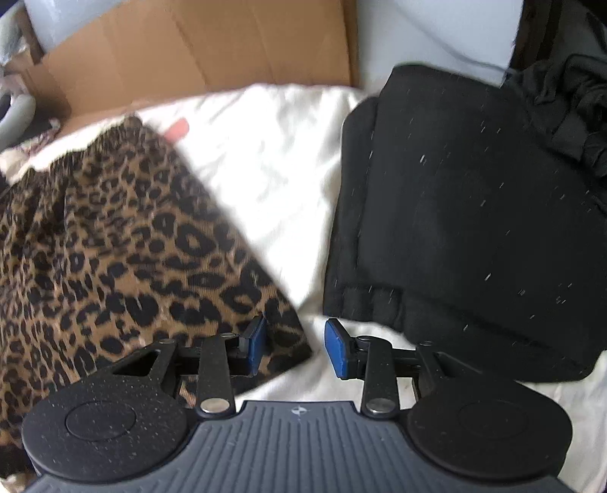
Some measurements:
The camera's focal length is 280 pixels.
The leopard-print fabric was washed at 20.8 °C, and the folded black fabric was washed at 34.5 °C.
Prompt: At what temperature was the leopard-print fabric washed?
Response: 20.8 °C

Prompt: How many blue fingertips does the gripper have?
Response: The gripper has two blue fingertips.

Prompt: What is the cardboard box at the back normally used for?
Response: Storing or shipping things

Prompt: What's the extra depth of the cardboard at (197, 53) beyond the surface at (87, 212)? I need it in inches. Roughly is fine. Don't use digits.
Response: three inches

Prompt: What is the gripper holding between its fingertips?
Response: Nothing

